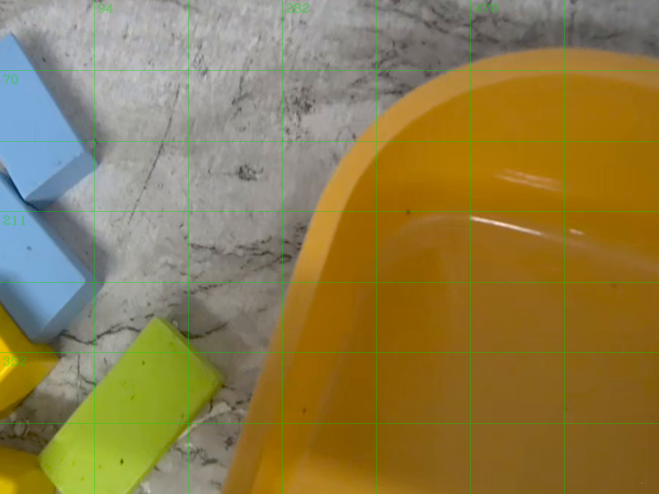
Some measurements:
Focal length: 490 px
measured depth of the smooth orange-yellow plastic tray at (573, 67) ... 11.7 cm
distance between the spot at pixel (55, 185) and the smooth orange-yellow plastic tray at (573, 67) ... 15.9 cm
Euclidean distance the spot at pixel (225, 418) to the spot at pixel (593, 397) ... 11.0 cm
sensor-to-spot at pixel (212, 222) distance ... 17.8 cm
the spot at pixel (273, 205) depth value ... 18.1 cm
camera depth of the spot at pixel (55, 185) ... 16.9 cm
